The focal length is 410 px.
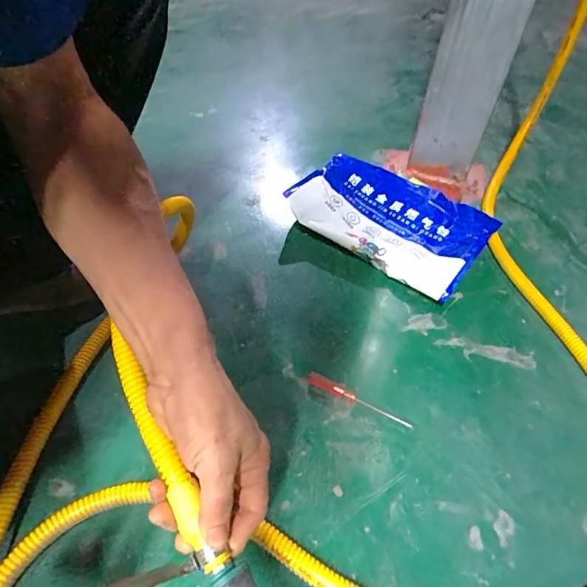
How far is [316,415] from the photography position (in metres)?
0.457

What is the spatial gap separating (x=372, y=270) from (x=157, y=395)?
0.403 metres

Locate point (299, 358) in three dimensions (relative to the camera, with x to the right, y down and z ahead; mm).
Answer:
(8, 80, 505)

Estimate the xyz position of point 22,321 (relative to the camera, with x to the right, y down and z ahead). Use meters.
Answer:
(-0.330, 0.034, 0.504)

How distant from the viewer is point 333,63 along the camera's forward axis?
1.187 meters

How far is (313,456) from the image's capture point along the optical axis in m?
0.427

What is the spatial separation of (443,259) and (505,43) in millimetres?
281

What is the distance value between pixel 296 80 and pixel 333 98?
0.144 meters

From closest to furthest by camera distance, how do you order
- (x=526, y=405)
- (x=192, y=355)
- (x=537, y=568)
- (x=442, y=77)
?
(x=192, y=355) < (x=537, y=568) < (x=526, y=405) < (x=442, y=77)

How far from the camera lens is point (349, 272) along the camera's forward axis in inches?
24.45

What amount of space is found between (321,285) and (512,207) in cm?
38.6

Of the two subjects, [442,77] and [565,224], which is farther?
[565,224]

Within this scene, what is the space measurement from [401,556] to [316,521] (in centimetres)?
7.9

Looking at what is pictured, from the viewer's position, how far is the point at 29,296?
512 millimetres

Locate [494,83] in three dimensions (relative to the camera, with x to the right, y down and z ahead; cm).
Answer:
(27.4, -28.6, 56.2)

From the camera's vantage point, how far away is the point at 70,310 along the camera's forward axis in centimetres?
52.0

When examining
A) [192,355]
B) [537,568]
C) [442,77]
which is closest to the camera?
[192,355]

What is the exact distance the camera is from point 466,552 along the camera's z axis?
1.225 ft

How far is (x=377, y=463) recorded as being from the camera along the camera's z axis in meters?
0.423

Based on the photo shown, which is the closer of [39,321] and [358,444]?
[358,444]

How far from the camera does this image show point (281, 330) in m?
0.527

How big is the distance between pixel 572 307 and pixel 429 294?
0.215 m

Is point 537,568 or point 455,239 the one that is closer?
point 537,568
